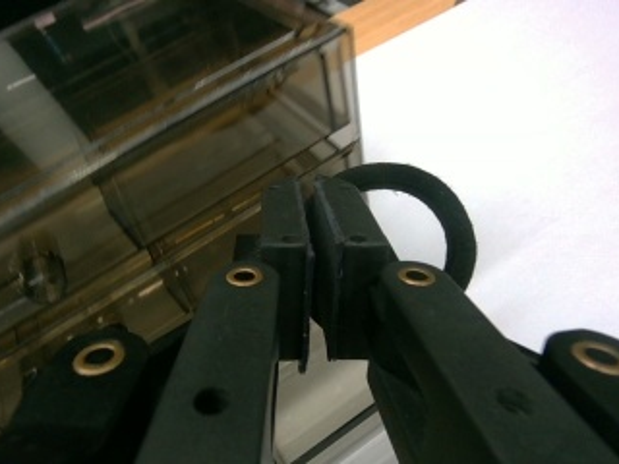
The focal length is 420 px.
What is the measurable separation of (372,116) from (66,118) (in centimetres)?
16.2

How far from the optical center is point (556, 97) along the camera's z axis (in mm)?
232

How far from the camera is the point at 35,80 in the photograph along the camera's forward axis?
174 mm

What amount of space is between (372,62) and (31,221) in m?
0.243

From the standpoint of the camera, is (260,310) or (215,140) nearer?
(260,310)

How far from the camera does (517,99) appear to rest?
236 millimetres

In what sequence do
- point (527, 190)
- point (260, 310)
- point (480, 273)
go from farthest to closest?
point (527, 190)
point (480, 273)
point (260, 310)

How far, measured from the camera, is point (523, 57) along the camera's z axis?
0.258 metres

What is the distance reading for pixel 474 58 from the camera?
0.870 ft

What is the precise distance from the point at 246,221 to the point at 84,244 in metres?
0.047

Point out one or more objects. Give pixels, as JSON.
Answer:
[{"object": "black ring", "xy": [436, 217]}]

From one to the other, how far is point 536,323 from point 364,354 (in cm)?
10.1

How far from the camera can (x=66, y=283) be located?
0.107 metres

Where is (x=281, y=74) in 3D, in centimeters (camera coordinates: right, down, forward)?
(-0.8, -4.2, 11.2)

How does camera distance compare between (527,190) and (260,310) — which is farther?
(527,190)

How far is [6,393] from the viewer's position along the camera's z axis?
0.381 ft

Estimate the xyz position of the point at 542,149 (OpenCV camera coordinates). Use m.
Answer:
(0.112, -0.040, 0.211)

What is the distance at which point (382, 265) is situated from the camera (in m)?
0.083
